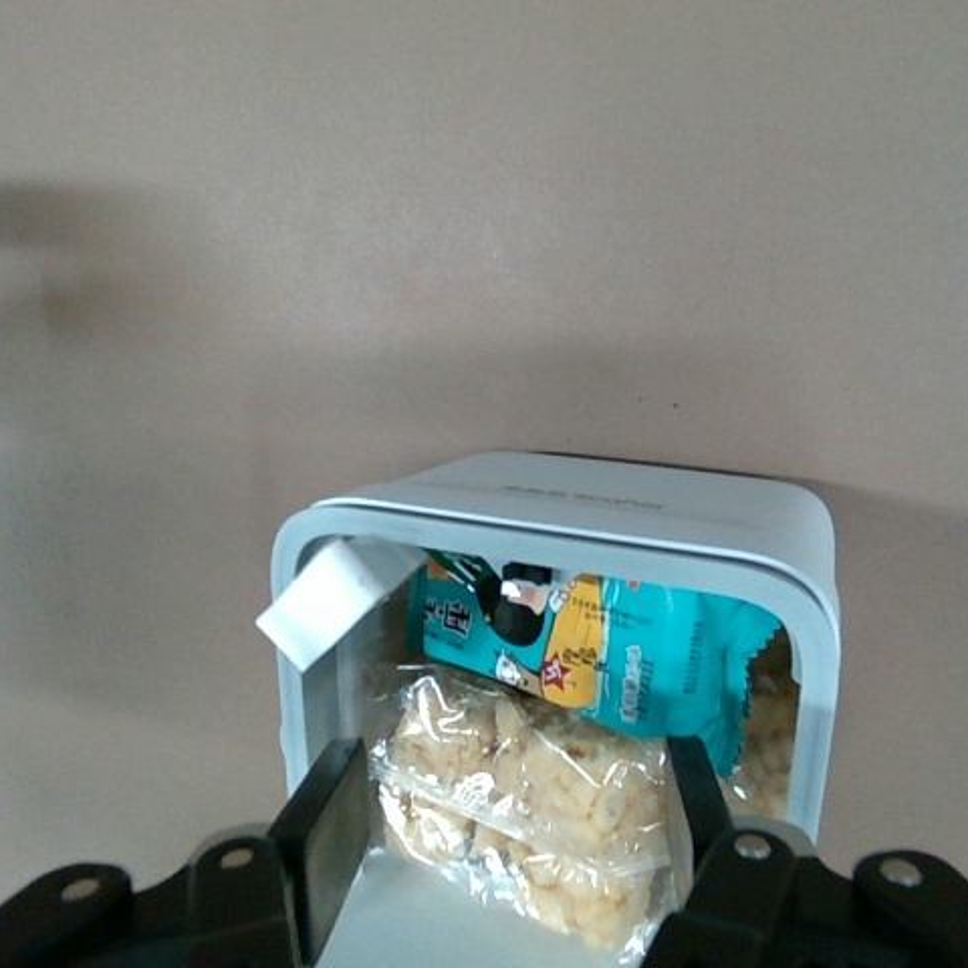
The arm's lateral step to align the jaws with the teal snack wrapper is 3.1 cm to the right.
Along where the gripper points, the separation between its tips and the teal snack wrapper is 3.1 cm.
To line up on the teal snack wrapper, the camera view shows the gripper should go up.
